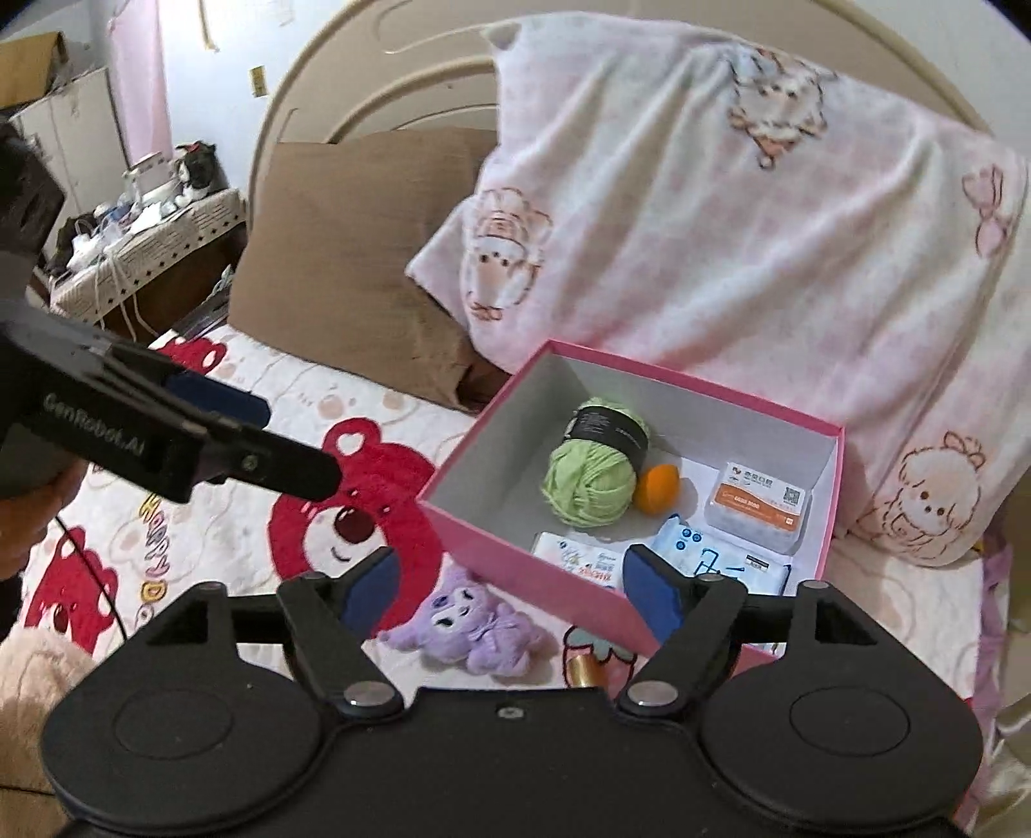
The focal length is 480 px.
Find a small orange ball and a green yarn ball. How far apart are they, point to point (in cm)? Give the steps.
Small orange ball: at (656, 490), depth ~ 40.2 cm
Green yarn ball: at (588, 487), depth ~ 38.6 cm
Gap across the image ~ 6.4 cm
Depth gap = 40.2 - 38.6 = 1.6 cm
Total distance = sqrt(gap across the image**2 + depth gap**2) = sqrt(6.4**2 + 1.6**2) = 6.6 cm
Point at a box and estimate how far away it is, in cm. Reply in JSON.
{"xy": [484, 505], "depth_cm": 43.8}
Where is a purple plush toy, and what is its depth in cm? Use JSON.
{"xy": [467, 624], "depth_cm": 35.2}
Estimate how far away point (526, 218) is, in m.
0.411
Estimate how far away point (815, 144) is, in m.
0.253
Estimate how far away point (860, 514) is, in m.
0.345
